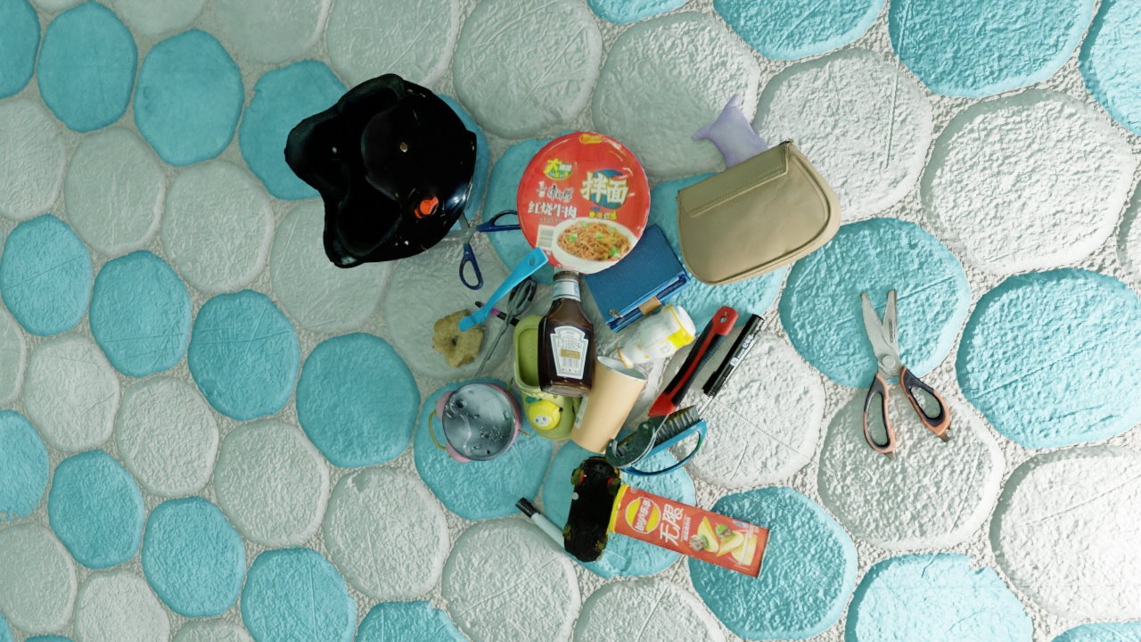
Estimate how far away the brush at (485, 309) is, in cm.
119.7
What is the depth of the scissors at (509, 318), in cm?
119.6
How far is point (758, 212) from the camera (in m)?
1.013
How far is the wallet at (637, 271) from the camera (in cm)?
114.4
